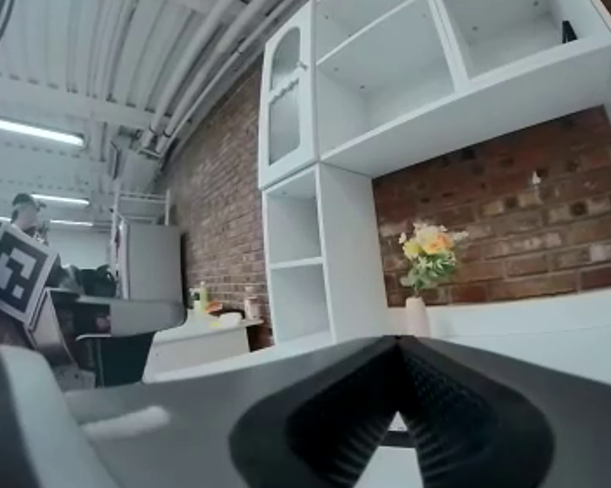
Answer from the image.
The camera sees pixel column 278, row 202 at a depth of 892 millimeters.
Pixel column 295, row 217 sits 926 millimeters from the camera.
The camera is separated from pixel column 519, row 349 by 394 millimeters.
The distance between the lens and pixel column 499, row 125 is 435 millimeters.
Along the camera's viewing axis, pixel column 610, row 362 is 215 millimeters out.
